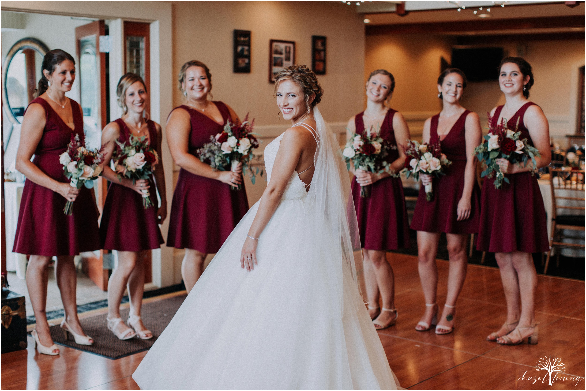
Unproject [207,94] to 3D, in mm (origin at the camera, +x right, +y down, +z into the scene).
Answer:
(-608, -714, 4242)

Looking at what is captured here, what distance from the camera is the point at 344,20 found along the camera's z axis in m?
7.46

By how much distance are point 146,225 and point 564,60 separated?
9.30m

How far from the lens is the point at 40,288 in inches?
158

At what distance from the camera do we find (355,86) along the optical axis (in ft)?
25.3

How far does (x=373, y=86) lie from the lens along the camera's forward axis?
442cm

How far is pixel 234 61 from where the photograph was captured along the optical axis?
618 centimetres

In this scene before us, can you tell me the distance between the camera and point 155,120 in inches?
218

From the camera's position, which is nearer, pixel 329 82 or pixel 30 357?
pixel 30 357

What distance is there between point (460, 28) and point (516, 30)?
6.70 ft

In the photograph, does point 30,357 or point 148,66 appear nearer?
point 30,357

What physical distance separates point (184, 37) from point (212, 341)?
3.57 metres

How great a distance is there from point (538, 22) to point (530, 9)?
926mm

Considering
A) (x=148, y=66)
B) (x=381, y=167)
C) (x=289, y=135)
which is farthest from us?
(x=148, y=66)

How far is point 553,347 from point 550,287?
178 cm

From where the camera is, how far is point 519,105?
13.5ft

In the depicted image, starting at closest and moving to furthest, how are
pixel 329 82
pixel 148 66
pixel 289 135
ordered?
pixel 289 135
pixel 148 66
pixel 329 82

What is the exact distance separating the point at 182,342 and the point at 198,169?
1372 millimetres

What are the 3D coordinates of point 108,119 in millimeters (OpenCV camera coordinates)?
(-1642, -678, 5336)

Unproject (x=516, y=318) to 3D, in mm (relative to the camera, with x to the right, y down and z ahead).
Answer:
(1629, 896, 4363)

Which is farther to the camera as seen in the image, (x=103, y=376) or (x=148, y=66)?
(x=148, y=66)

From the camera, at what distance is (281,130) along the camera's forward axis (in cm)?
676

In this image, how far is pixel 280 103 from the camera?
9.98 feet
